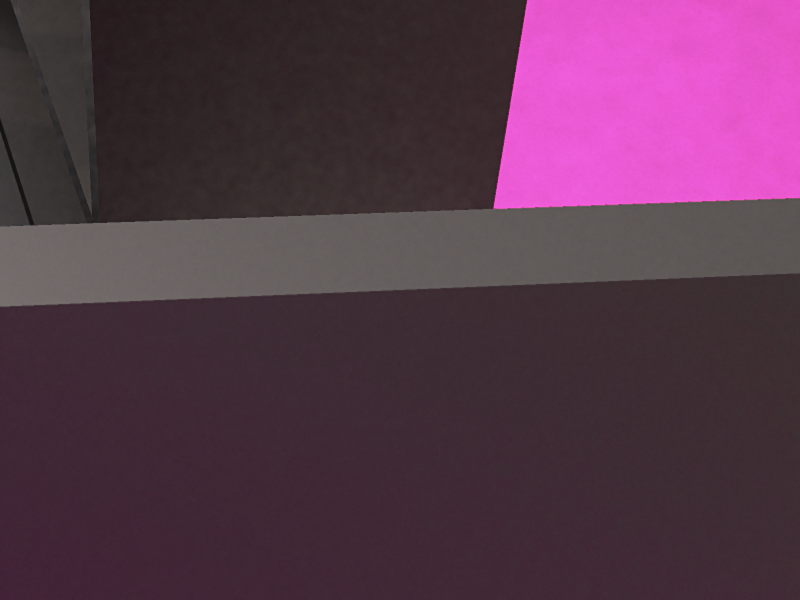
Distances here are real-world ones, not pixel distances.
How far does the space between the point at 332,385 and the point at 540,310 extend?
1.69 inches

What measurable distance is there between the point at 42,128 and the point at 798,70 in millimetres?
1624

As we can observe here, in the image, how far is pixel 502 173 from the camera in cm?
229.9

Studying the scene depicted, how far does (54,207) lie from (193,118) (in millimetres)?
263

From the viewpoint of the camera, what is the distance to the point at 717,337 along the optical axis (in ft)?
1.250

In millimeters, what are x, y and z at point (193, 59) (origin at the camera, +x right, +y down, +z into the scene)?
(-75, -87, 708)

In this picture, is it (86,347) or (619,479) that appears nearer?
(86,347)

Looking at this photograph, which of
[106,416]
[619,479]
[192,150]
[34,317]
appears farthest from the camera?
[192,150]

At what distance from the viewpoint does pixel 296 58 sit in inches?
28.54

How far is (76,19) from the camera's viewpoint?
85.2cm

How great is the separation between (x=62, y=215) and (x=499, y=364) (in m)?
0.623

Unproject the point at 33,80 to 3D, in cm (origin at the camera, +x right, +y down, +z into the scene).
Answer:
(-19.4, -11.6, 103.6)

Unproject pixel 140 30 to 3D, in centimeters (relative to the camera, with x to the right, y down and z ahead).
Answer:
(-9.2, -9.5, 69.0)

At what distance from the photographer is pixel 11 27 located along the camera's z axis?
1063 mm

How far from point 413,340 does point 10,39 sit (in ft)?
2.407

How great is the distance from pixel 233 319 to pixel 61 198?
0.637 metres

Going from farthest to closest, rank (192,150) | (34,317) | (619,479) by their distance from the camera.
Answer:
(192,150) → (619,479) → (34,317)

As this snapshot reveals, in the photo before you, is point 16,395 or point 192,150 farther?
point 192,150

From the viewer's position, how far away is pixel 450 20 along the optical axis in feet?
2.421

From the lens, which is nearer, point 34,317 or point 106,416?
point 34,317

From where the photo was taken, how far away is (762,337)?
15.07 inches

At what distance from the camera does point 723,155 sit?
2351 mm

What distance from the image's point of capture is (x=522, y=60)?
2439 millimetres
